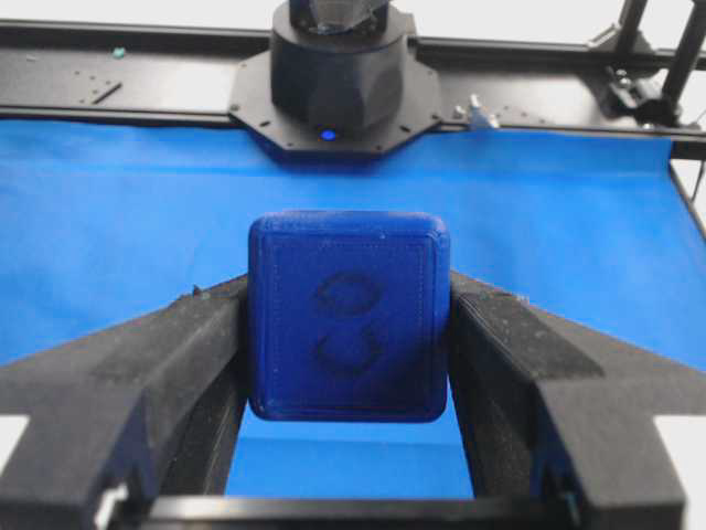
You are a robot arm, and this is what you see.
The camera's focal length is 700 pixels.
The width of the block @ (348, 332) is 3.9 cm.
